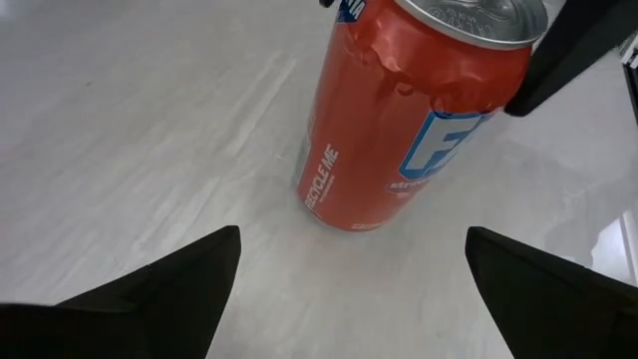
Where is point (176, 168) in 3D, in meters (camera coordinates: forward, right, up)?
(0.180, -0.081, 0.008)

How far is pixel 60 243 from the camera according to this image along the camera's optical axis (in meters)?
0.148

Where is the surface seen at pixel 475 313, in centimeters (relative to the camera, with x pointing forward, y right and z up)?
(17.5, 8.4, -7.1)

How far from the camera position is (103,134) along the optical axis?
0.593 feet

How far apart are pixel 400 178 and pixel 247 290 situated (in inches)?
3.56

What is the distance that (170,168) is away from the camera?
0.179 m

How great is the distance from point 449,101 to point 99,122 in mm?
188

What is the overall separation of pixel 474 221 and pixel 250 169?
14.4 cm

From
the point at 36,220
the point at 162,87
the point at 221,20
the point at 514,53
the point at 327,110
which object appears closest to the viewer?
the point at 514,53

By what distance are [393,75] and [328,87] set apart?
0.031 m

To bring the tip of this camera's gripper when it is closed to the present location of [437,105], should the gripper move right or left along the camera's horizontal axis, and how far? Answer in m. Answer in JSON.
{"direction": "right", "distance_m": 0.025}

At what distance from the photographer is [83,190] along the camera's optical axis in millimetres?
162

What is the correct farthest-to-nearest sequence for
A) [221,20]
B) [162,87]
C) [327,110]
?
[221,20], [162,87], [327,110]

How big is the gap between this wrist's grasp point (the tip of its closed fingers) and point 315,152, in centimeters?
4.9

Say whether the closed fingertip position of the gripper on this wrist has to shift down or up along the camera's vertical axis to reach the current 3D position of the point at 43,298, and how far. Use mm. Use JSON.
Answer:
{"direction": "down", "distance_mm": 31}

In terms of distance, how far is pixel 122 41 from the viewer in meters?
0.218

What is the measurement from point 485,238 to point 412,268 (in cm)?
9.0

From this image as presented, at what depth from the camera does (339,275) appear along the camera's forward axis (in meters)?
0.169

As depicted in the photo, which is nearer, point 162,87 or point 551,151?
point 162,87

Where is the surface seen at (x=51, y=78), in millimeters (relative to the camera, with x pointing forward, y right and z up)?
(192, -162, 63)

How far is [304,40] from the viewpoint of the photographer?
0.854ft

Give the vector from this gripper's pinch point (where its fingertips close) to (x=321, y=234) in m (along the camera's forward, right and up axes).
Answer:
(0.069, -0.010, -0.010)

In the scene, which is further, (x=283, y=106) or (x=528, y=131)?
(x=528, y=131)

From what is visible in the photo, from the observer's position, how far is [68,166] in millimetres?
167

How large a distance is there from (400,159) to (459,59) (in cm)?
4.0

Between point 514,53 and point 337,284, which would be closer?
point 514,53

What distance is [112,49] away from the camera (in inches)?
8.39
